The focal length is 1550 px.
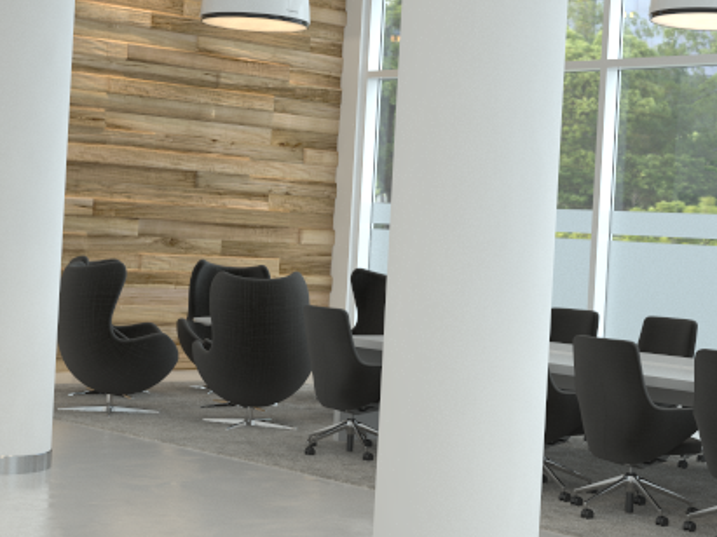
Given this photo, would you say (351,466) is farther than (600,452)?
Yes

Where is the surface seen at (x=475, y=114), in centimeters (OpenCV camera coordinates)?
(44, -58, 580)

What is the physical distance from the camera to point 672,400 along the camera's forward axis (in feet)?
30.9

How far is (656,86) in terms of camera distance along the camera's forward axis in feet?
46.0

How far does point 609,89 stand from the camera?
14.3m

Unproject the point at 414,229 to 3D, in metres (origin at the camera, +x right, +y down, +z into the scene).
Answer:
(0.21, -0.15, 5.91)

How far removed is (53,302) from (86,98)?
20.1ft

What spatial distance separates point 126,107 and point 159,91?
390mm

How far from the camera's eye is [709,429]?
25.3 feet

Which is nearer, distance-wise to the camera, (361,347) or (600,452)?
(600,452)

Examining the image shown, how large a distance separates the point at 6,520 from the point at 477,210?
3.03 meters

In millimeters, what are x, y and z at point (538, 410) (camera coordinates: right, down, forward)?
(698, 551, 5985)

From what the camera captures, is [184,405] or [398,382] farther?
[184,405]

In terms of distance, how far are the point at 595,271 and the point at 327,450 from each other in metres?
4.86

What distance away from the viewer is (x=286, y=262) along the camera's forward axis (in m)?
16.3

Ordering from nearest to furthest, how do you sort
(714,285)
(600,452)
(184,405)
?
(600,452) < (184,405) < (714,285)

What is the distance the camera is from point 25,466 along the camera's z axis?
8.82 metres

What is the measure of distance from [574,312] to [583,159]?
3.27 meters

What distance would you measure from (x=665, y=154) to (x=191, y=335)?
4560 mm

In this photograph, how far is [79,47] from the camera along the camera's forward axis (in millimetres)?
14662

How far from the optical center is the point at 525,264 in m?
5.88

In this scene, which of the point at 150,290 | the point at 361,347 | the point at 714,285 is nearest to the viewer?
the point at 361,347

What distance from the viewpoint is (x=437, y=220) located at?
5.85 meters
